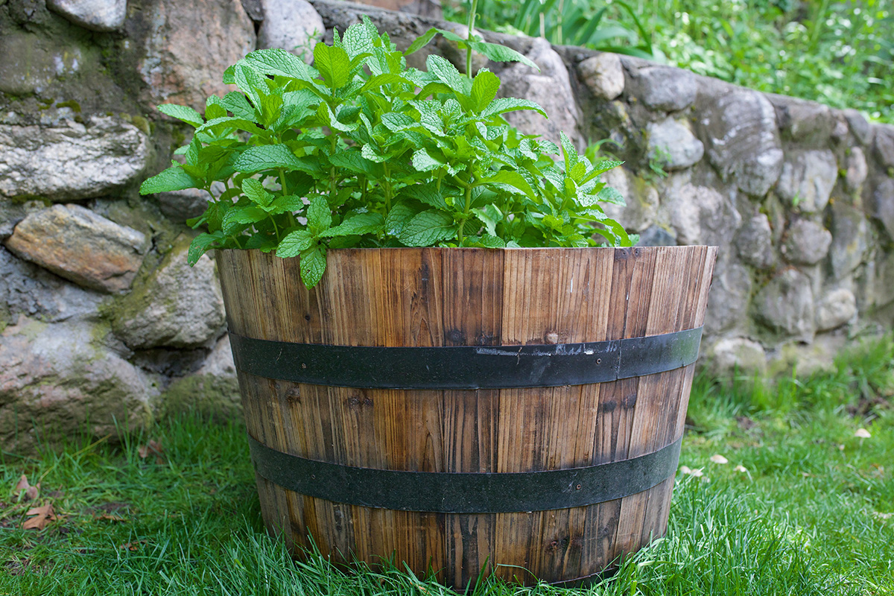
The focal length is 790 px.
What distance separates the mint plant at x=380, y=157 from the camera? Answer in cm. About 90.7 cm from the camera.
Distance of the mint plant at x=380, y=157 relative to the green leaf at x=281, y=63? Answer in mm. I get 166 mm.
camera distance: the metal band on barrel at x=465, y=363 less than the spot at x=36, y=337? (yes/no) Yes.
